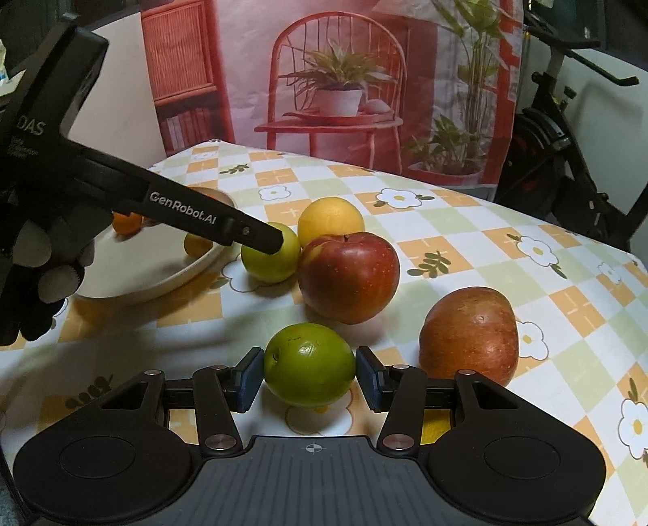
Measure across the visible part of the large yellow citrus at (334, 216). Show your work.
Real size ≈ 5.0 cm
Edges: (297, 226), (358, 210)
Size in pixels = √((358 - 297)² + (226 - 210)²) = 63 px
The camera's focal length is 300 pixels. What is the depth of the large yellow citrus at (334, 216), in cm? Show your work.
Distance from the camera = focal length · real size / size in pixels = 300 · 5.0 / 63 = 23.8 cm
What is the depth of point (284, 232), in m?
0.23
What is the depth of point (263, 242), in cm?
19.5
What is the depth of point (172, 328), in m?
0.21
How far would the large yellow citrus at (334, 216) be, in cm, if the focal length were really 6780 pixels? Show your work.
Distance from the camera = focal length · real size / size in pixels = 6780 · 5.0 / 63 = 538.1 cm
